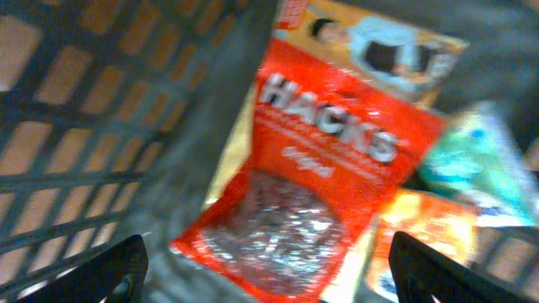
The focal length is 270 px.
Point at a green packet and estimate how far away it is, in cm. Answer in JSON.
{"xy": [474, 171], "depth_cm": 17.1}
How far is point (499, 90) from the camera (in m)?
0.205
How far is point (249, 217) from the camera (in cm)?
17.5
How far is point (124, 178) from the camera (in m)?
0.189
